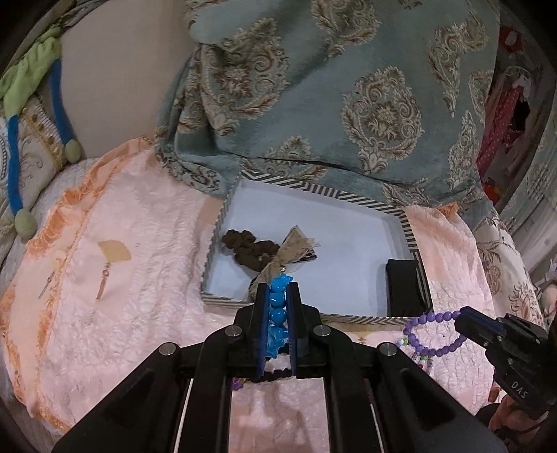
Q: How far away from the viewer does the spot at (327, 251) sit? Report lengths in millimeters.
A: Roughly 324mm.
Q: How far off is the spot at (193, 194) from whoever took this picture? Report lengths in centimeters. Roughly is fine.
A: Roughly 35cm.
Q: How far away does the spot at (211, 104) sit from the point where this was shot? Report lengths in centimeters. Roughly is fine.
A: Roughly 31cm.
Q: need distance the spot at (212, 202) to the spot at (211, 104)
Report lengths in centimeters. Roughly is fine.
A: Roughly 18cm.
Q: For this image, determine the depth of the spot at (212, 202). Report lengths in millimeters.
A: Roughly 353mm.
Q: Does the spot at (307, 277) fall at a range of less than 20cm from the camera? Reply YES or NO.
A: NO.
